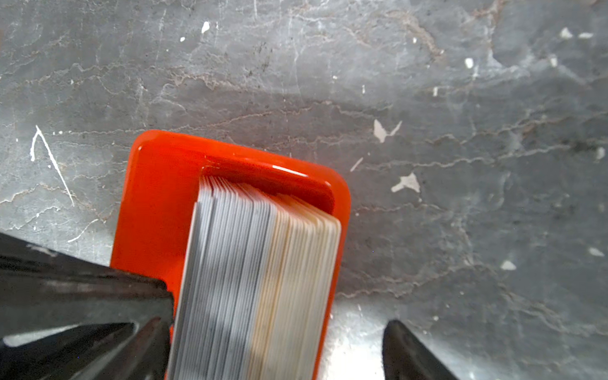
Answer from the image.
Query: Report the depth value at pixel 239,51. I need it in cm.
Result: Approx. 14.5 centimetres.
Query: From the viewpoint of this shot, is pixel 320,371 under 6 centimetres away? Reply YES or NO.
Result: NO.
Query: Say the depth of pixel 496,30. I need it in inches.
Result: Approx. 4.6 inches.
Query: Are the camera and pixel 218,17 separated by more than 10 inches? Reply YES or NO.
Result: NO.
